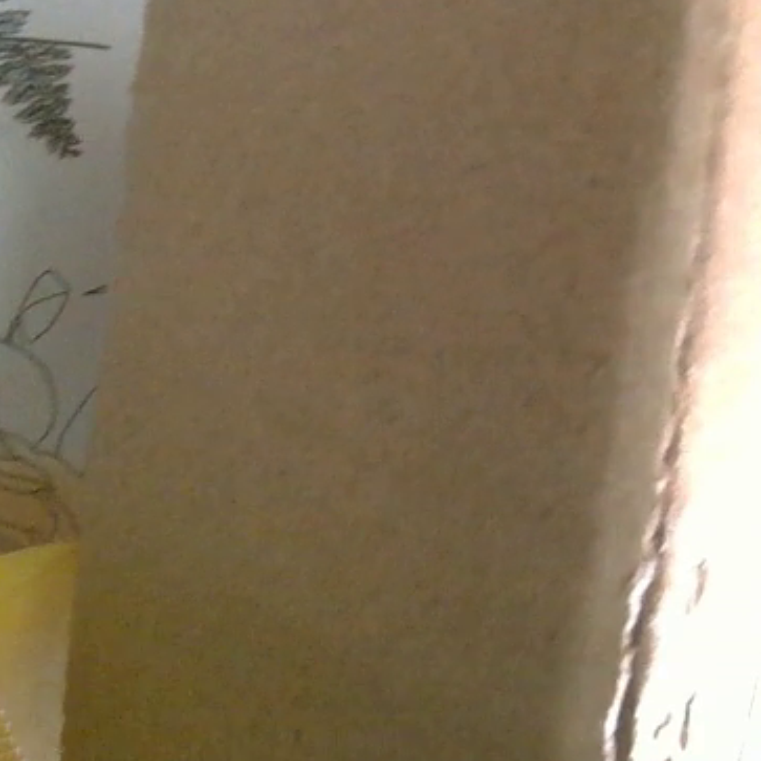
> In which direction and by how much should the end effector translate sideways to align with the cardboard near (443, 300)?
Left 0.5 centimetres
